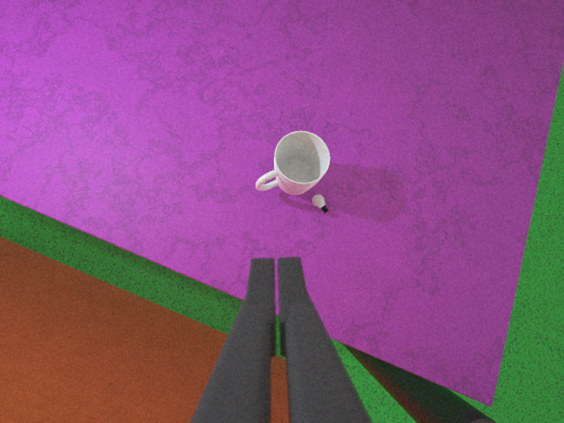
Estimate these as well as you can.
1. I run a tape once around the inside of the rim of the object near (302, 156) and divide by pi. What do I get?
7.8 cm
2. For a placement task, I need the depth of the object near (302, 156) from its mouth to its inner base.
8.6 cm
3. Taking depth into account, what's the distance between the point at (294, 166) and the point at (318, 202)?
7.9 cm
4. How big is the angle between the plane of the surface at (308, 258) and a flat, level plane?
0°
